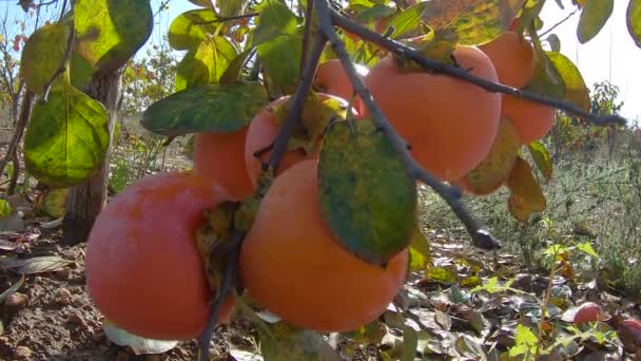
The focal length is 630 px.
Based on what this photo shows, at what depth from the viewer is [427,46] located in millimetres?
436

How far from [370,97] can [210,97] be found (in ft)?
0.59

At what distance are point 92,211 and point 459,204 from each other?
1.57 m

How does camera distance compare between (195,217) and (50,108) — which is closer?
(195,217)

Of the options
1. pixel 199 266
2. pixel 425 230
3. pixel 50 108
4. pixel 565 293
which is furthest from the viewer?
pixel 425 230

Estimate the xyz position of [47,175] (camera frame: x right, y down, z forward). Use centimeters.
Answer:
(-21, 0, 48)

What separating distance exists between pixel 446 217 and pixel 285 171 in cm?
338

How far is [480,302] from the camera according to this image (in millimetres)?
2193

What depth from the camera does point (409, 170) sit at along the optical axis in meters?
0.31

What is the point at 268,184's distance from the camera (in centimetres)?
39

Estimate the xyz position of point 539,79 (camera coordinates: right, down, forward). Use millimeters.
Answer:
(193, -89, 555)

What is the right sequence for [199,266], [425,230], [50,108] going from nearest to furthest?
[199,266]
[50,108]
[425,230]

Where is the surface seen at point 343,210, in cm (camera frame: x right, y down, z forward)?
(1, 2, 32)

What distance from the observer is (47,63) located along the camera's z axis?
0.51m

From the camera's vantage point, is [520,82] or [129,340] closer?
[520,82]

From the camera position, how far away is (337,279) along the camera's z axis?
35 cm

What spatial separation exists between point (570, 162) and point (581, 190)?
2734mm

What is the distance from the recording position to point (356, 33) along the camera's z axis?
44 cm

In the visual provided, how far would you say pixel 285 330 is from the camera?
1.44ft

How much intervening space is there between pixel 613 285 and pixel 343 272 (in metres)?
2.68

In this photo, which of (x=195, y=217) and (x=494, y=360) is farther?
(x=494, y=360)

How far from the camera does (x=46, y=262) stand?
148 centimetres

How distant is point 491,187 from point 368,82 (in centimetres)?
20
